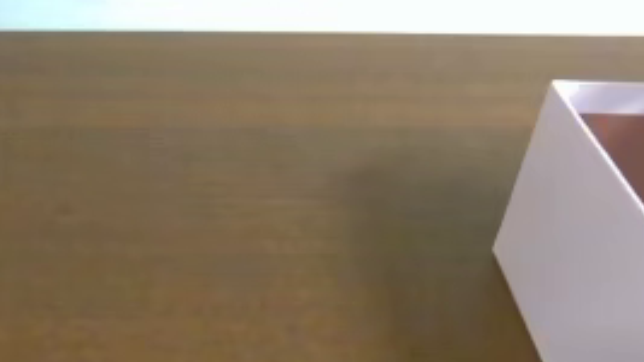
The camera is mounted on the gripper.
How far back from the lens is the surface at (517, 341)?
356 millimeters
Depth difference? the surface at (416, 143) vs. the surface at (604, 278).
174 millimeters
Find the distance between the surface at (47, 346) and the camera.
315 millimeters
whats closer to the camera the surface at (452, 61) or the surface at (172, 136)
the surface at (172, 136)
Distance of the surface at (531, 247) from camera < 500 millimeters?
yes
